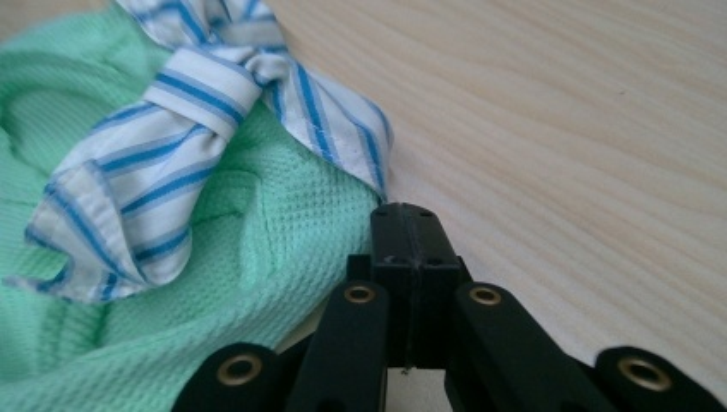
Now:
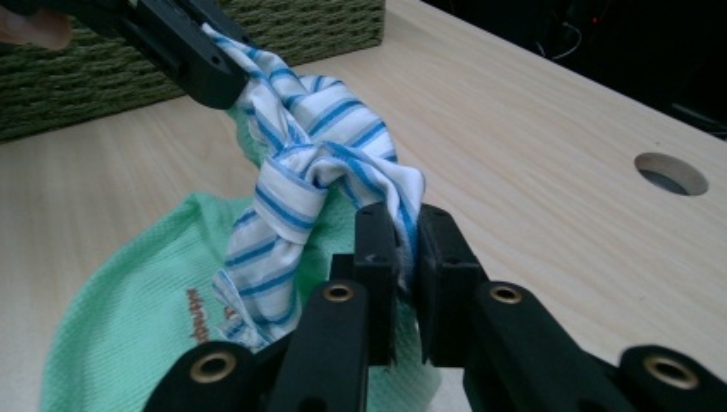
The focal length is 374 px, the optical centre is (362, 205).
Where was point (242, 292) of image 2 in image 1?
moved
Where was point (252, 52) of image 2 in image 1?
moved
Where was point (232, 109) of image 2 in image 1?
moved
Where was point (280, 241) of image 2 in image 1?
moved
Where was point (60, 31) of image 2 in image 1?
moved
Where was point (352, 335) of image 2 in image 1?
on the gripper
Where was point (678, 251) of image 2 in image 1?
[673, 30]
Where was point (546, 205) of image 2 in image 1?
[502, 0]
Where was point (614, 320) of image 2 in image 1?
[593, 124]
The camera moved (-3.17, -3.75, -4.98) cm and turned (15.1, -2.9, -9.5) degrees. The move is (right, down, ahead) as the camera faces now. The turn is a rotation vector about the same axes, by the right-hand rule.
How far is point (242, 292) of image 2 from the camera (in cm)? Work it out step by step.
In image 1: it moved, so can't triangulate
Depth by eye ≈ 10.2 cm
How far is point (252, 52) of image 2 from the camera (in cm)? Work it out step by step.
In image 1: it moved, so can't triangulate
Depth by eye ≈ 13.7 cm
